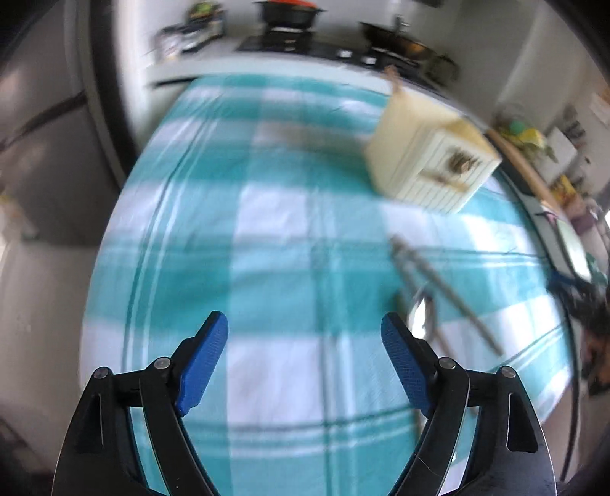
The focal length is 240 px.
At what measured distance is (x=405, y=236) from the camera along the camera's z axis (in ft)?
0.907

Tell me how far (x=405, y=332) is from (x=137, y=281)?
226 millimetres

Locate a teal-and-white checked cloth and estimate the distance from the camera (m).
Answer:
(267, 229), 0.243 m

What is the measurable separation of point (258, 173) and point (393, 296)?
0.710 ft

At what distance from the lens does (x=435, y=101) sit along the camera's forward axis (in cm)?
54.2

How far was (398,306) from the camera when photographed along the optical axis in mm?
225

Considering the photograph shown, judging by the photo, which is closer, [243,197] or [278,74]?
[243,197]

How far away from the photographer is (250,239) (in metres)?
0.233

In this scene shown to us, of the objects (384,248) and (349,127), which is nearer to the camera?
(384,248)

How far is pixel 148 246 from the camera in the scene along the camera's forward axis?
206 millimetres

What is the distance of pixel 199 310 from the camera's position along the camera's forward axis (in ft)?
0.617

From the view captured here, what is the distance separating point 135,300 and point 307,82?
23.63 inches

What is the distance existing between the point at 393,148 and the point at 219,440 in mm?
360

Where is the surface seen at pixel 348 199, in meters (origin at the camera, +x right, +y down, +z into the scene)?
(0.057, -0.067, 0.289)

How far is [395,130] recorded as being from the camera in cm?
25.8

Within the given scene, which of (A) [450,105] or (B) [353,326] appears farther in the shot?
(A) [450,105]

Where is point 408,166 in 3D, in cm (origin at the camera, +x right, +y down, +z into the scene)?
(12.9, -10.5, 25.6)

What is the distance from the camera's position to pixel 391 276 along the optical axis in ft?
0.795

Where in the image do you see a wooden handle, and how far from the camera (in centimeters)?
(393,78), 24.0 centimeters

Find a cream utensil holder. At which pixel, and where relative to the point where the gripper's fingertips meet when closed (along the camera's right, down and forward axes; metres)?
[431,160], offset (0.155, -0.146, 0.108)
